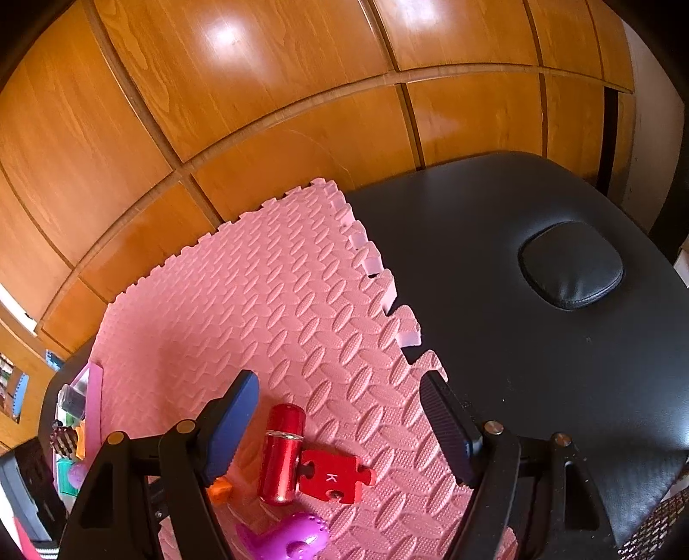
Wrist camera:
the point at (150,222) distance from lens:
38.6 centimetres
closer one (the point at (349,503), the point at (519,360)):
the point at (349,503)
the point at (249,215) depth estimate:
41.6 centimetres
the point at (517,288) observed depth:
21.5 centimetres
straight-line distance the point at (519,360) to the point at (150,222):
57.2 centimetres
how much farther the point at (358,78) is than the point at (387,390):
13.0 centimetres
